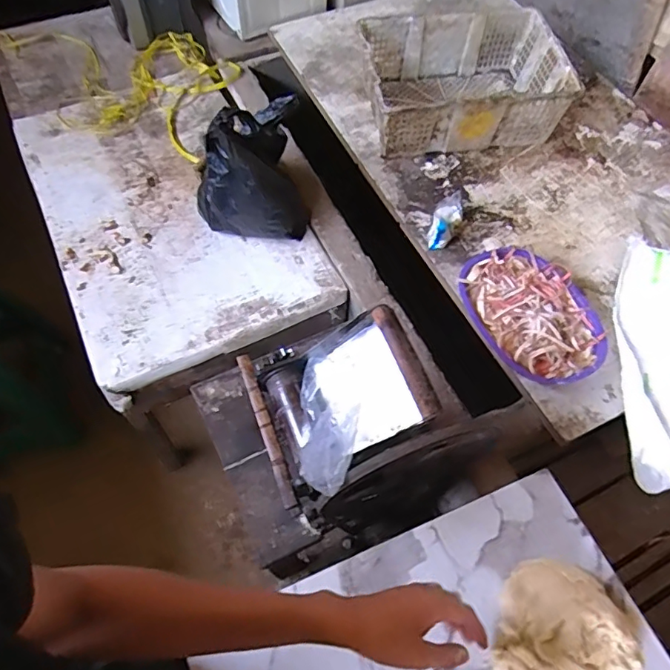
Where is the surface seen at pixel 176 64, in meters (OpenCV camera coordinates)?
(-0.490, -0.839, 1.589)

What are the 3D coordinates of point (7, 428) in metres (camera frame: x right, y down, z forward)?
(-0.856, 0.245, 1.348)

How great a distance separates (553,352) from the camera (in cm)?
93.5

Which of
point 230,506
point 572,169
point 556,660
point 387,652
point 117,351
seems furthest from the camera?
point 230,506

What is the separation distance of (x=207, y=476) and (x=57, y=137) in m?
1.015

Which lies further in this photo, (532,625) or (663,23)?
(663,23)

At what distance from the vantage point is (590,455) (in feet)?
3.578

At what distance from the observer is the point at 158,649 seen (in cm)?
41.8

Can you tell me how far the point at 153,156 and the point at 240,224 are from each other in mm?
398

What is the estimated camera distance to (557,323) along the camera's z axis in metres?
0.946

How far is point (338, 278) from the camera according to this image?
1.135 meters

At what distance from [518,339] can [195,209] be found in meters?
0.788

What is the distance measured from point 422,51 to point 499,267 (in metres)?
0.740

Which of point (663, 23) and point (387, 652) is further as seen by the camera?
point (663, 23)

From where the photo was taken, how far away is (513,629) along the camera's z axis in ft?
1.890

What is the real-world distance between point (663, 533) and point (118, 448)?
135.6 cm

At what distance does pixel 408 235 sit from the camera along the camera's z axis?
1.180m

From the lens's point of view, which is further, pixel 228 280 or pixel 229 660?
pixel 228 280

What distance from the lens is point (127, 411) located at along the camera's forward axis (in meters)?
1.085

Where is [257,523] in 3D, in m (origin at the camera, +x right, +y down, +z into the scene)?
(-0.129, 0.315, 0.864)

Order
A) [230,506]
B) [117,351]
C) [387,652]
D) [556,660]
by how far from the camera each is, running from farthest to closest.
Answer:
1. [230,506]
2. [117,351]
3. [556,660]
4. [387,652]

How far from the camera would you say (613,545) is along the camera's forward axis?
1022mm

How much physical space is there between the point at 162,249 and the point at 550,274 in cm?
83.9
